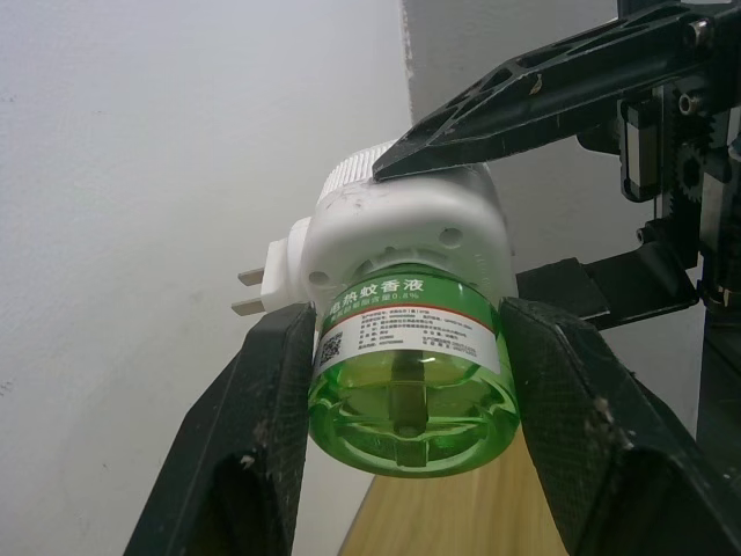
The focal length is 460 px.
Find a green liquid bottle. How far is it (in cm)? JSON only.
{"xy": [412, 393], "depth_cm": 8.2}
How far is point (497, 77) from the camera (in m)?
0.101
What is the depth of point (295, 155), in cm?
32.2
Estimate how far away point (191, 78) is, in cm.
22.6
